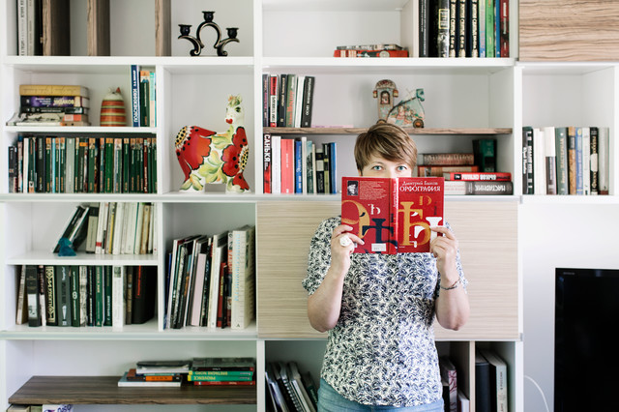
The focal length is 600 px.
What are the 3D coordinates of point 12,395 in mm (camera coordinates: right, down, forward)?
(-1147, 729, 2307)

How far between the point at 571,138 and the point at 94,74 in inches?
74.2

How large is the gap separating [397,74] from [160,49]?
3.09 feet

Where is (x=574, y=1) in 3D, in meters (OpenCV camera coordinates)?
(0.93, -0.72, 2.11)

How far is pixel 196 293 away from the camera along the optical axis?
89.0 inches

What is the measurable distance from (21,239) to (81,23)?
35.7 inches

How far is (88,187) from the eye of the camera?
7.59 feet

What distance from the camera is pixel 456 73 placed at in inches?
94.6

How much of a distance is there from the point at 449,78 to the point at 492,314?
97 cm

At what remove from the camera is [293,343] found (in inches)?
98.7

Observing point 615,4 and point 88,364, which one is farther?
point 88,364

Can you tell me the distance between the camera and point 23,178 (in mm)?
2285

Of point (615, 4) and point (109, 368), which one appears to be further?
point (109, 368)

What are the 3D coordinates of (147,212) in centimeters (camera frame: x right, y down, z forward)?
(-64, 2, 235)

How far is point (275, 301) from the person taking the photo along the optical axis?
2154mm

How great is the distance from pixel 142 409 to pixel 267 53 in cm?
158

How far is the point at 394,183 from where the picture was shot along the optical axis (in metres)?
1.65

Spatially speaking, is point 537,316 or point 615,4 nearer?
point 615,4

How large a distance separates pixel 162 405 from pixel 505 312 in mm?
1452

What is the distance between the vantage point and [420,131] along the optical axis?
2148 mm

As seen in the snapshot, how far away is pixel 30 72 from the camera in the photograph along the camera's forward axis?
242 centimetres
